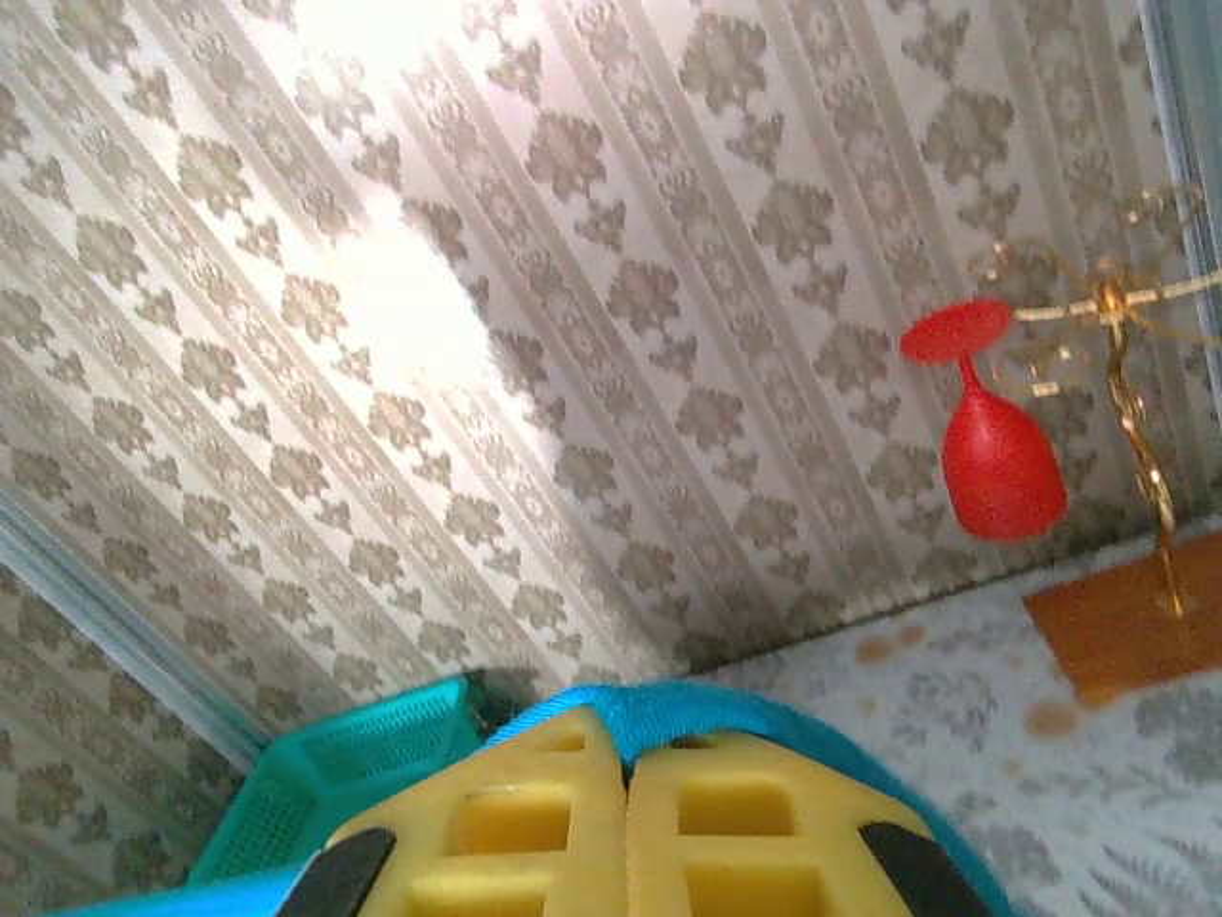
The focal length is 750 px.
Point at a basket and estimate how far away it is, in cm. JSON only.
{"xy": [319, 774], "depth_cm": 102.7}
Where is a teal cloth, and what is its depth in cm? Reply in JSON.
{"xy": [655, 715], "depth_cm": 8.4}
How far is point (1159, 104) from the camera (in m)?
0.538
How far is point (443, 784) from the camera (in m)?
0.071
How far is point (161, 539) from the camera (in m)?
0.870
